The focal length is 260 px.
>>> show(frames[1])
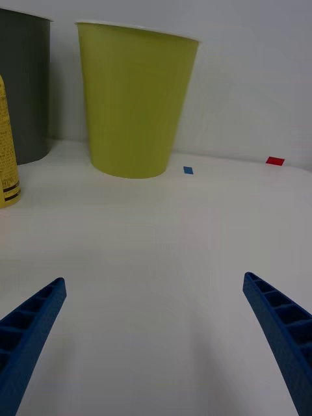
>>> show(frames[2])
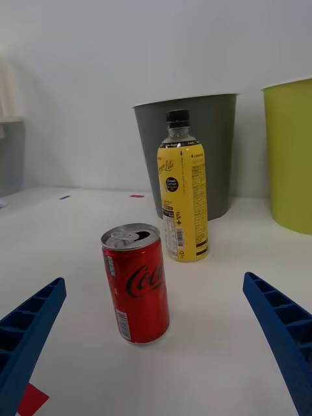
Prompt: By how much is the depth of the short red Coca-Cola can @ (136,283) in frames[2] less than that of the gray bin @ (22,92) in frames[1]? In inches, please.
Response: 7.3

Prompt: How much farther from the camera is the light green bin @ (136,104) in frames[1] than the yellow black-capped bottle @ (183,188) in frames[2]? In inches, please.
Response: 2.7

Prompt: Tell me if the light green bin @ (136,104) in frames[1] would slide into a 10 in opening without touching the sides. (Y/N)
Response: Y

